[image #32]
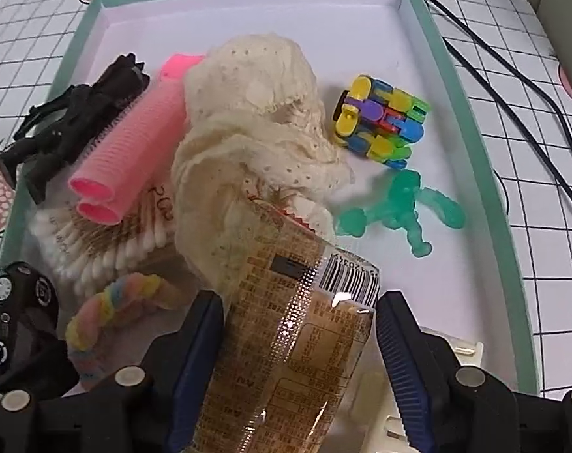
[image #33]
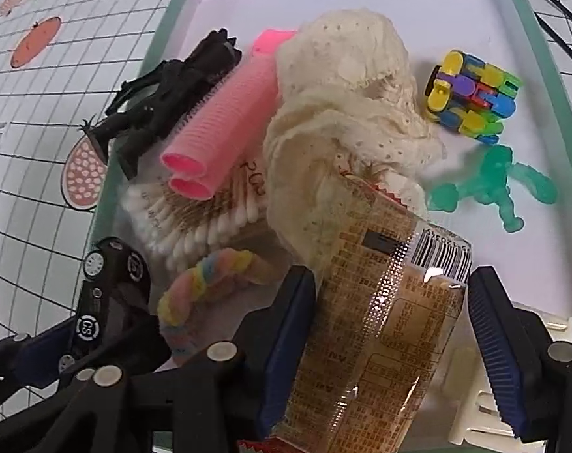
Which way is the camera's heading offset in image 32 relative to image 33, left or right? Right.
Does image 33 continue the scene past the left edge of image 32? Yes.
